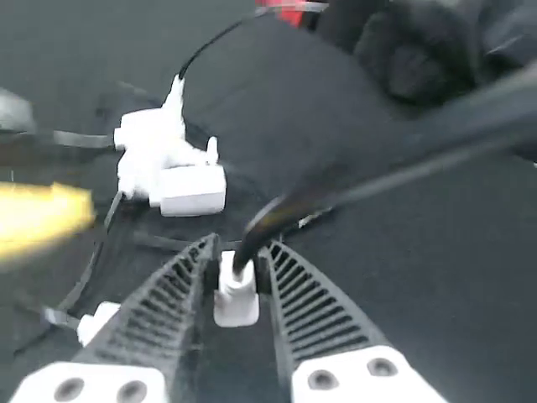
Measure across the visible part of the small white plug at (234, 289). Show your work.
True size: about 1.2 cm
Endpoints: (217, 289), (256, 289)
Apparent size = 256 - 217 = 39 px
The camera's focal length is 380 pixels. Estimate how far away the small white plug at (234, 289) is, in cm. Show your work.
Depth = focal length * true size / apparent size = 380 * 1.2 / 39 = 11.7 cm
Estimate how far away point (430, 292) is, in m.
0.286
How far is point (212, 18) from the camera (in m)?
0.475
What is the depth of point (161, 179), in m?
0.283
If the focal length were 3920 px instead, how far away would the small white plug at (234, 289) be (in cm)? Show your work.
Depth = focal length * true size / apparent size = 3920 * 1.2 / 39 = 120.6 cm
